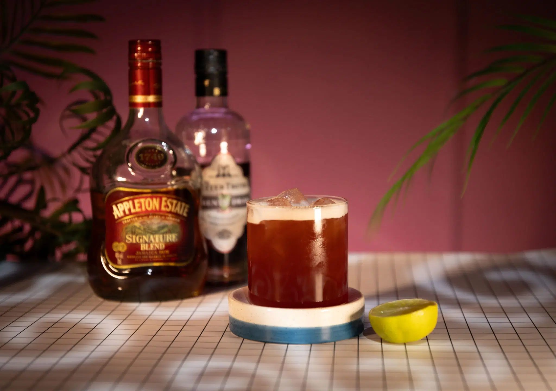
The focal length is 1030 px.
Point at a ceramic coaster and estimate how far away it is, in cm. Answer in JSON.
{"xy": [296, 321], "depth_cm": 87.2}
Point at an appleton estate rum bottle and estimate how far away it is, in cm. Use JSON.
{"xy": [145, 199], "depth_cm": 101.5}
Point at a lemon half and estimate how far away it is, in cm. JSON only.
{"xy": [404, 319], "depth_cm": 85.1}
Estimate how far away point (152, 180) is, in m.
1.03
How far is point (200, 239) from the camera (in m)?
1.05
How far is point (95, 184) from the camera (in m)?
1.04
